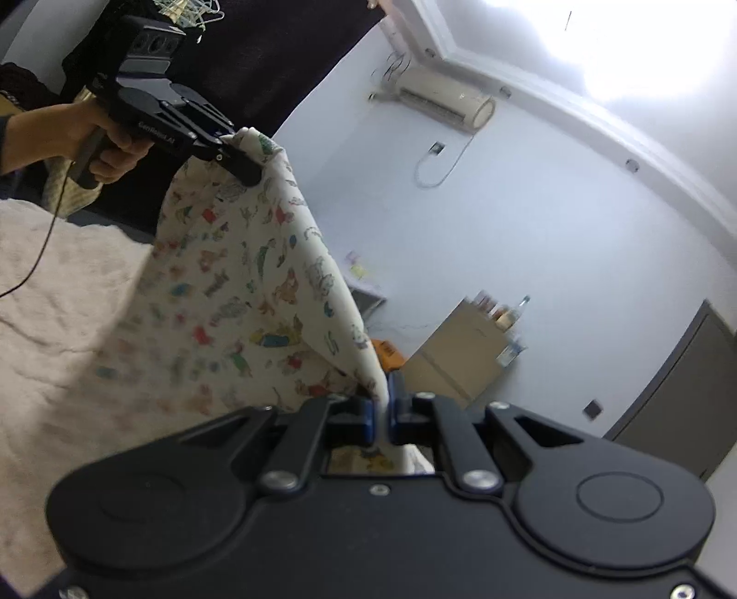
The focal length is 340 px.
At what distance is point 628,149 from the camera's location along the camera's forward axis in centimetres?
152.9

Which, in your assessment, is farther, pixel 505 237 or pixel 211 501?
pixel 505 237

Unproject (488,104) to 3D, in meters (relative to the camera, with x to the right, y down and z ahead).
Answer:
(0.797, -1.447, 2.140)

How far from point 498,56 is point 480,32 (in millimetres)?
243

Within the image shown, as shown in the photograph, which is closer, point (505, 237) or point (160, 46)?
point (160, 46)

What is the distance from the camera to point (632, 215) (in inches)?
65.95

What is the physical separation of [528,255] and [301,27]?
6.994ft

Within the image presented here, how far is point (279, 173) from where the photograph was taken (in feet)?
0.671

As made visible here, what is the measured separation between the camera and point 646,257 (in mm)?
1597

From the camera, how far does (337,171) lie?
2.733m

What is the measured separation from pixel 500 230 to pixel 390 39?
6.195ft

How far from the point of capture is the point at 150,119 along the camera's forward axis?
0.171 meters

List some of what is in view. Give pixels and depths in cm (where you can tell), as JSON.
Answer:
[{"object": "garment", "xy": [240, 300]}, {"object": "air conditioner", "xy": [447, 99], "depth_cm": 224.1}, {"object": "beige fleecy bed cover", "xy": [60, 277]}, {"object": "black cable", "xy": [42, 249]}]

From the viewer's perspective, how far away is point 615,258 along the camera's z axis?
1696 mm

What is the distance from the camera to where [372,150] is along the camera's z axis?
262.2 centimetres

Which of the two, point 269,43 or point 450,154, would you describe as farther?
point 450,154

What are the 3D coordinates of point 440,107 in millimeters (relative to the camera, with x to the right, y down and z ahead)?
(462, -1501, 2323)

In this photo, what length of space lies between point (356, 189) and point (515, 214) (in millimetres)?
1245
